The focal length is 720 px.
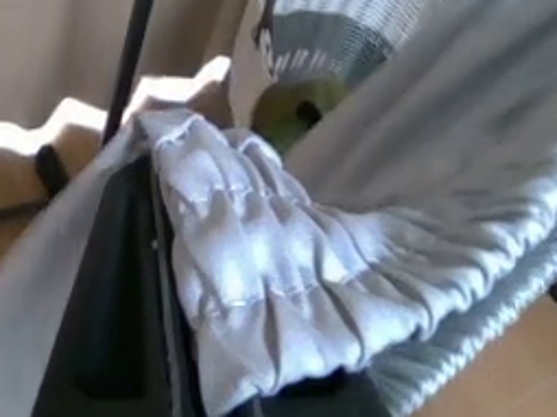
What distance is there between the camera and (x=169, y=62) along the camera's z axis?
1293 millimetres

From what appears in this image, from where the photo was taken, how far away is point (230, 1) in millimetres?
1262

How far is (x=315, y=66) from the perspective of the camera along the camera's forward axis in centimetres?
125.7

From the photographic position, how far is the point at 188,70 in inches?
53.18

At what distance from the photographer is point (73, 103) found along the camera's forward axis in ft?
3.978

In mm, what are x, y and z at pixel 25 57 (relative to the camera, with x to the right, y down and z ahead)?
(-390, -236, 1053)

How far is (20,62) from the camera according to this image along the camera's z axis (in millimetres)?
1058

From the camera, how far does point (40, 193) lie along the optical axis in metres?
1.167

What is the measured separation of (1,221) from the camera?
3.624ft

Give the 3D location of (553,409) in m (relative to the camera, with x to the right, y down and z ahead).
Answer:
(0.438, 0.330, 1.290)

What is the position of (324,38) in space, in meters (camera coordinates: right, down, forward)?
(0.068, -0.285, 1.232)

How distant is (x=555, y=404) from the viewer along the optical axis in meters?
1.298
